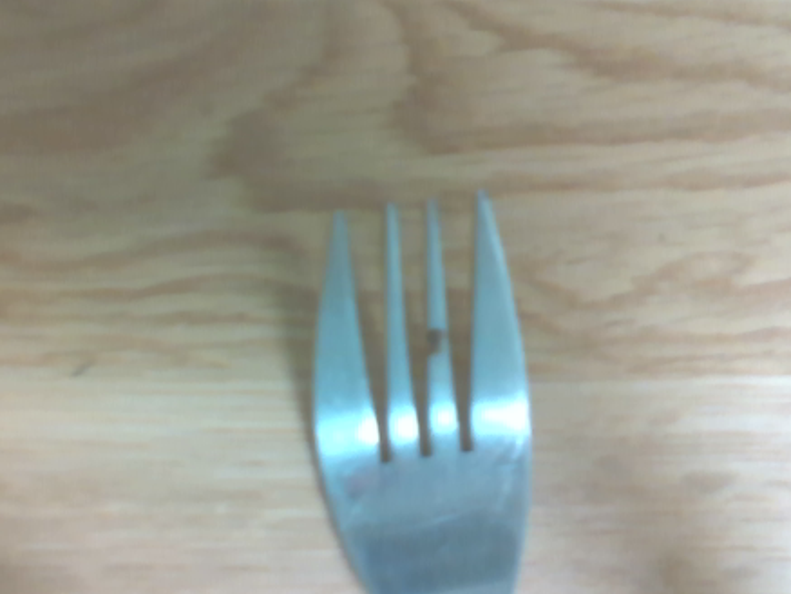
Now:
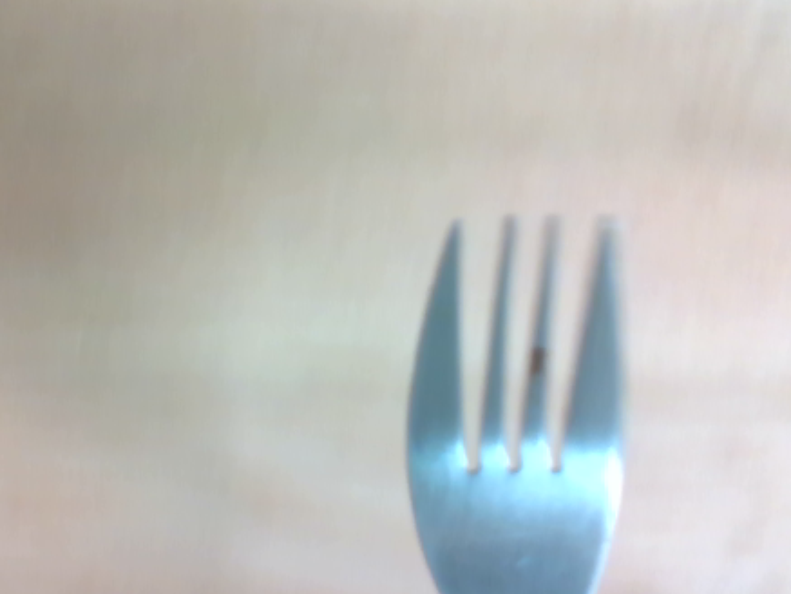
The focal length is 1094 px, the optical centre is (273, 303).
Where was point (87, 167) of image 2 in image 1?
out of view
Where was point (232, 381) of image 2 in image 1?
out of view
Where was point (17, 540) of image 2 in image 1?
out of view
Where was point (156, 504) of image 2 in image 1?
out of view
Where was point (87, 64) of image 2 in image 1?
out of view
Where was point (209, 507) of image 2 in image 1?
out of view
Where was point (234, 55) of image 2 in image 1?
out of view
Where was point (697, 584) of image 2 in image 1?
out of view
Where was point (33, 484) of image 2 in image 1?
out of view
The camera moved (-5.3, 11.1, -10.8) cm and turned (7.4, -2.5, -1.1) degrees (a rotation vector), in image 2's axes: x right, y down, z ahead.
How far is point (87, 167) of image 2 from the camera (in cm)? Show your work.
Same point in image 1: out of view, so can't triangulate
Depth ≈ 26.0 cm
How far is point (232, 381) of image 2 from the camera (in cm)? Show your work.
Same point in image 1: out of view, so can't triangulate
Depth ≈ 25.5 cm
